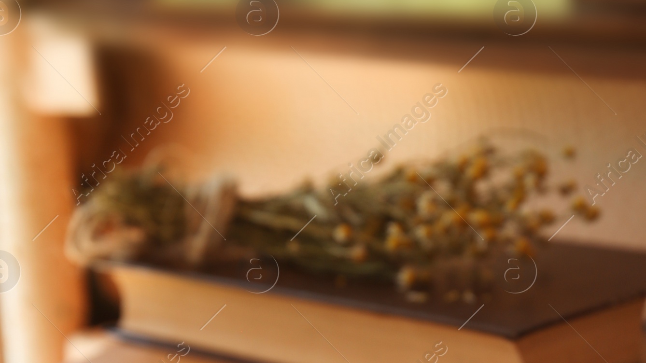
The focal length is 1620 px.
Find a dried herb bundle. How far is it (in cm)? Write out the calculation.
Pixel: (337, 216)
Opposite edges: (73, 230), (592, 207)
Apparent size = √((592 - 73)² + (230 - 207)²) = 520 px
Physical size ≈ 20.9 cm
Depth = focal length × physical size / apparent size = 1620 × 20.9 / 520 = 65.1 cm
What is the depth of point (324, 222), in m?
0.649
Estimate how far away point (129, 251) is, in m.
0.672
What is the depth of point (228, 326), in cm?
64.3
